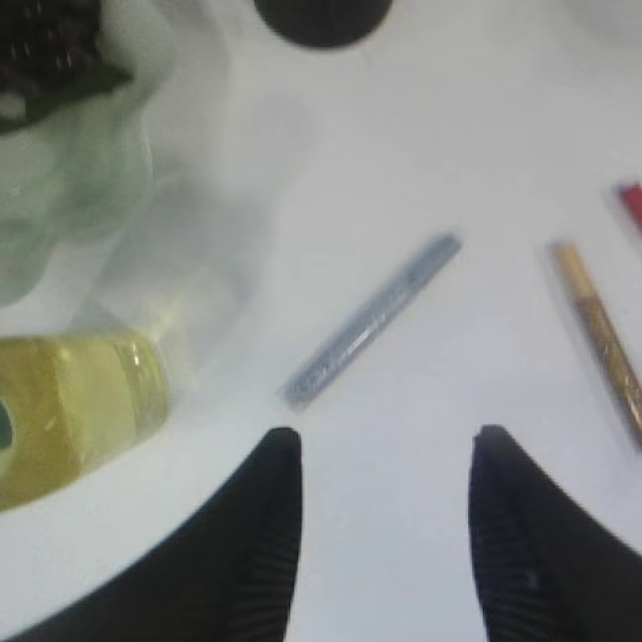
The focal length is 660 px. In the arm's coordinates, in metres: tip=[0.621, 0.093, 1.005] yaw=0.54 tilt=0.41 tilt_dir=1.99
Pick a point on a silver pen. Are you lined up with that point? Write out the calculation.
Silver pen: at (372, 320)
Spot straight below the gripper: (358, 372)
Offset right in the image ≈ 0.008 m
Offset up in the image ≈ 0.029 m
Image right, in the arm's axes = (cos(yaw), sin(yaw)) = (cos(0.54), sin(0.54)) = (0.858, 0.514)
Image up, in the arm's axes = (-sin(yaw), cos(yaw)) = (-0.514, 0.858)
Move = offset right × image right + offset up × image up = 0.008 × (0.858, 0.514) + 0.029 × (-0.514, 0.858) = (-0.008, 0.029) m
New position = tip + move = (0.621, 0.093) + (-0.008, 0.029) = (0.613, 0.122) m
Distance to move = √((-0.008)² + 0.029²) = 0.030 m
Lined up (within 0.02 m)? 0.030 ≥ 0.02, so no
